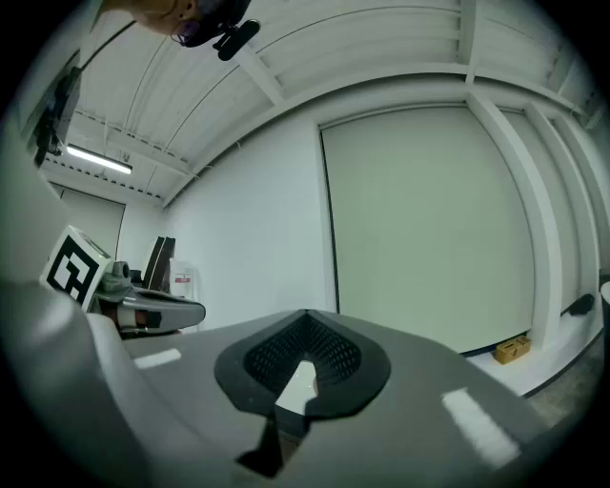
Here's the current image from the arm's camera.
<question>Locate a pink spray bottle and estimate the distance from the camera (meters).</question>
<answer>No pink spray bottle in view.</answer>
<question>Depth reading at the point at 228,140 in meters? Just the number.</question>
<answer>1.46</answer>
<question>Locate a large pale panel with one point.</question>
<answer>430,229</answer>
